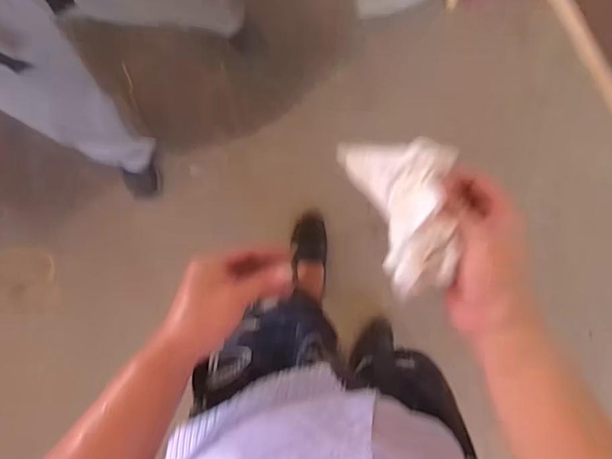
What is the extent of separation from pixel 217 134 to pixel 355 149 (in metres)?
1.046

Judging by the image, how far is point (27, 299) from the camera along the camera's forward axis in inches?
58.33

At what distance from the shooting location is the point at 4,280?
4.703 ft

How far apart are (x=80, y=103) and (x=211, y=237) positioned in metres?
0.599

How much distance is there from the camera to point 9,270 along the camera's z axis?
142.0cm

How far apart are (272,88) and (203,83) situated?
7.78 inches

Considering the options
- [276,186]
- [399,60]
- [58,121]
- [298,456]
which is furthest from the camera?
[276,186]

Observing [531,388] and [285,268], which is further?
[285,268]

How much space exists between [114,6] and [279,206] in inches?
31.45

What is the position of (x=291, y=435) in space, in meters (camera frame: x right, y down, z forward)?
(-0.011, 0.155, 0.357)

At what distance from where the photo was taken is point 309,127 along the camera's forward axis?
1.334 m

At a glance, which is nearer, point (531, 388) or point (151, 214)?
point (531, 388)

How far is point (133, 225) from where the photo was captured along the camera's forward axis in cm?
145.9

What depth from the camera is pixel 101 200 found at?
141.2 centimetres

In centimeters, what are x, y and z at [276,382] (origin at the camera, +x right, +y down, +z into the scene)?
(-3.3, 17.5, 54.5)

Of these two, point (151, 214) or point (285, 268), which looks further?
point (151, 214)

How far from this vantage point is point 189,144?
4.532ft

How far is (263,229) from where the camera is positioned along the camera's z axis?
4.741 ft

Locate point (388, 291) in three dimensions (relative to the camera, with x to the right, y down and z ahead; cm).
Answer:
(23.0, 17.3, 132.7)

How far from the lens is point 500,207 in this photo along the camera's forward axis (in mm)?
359

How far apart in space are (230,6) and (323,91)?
1.131ft

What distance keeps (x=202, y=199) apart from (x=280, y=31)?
538 mm

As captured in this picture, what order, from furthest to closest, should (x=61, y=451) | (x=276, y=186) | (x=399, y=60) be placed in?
1. (x=276, y=186)
2. (x=399, y=60)
3. (x=61, y=451)
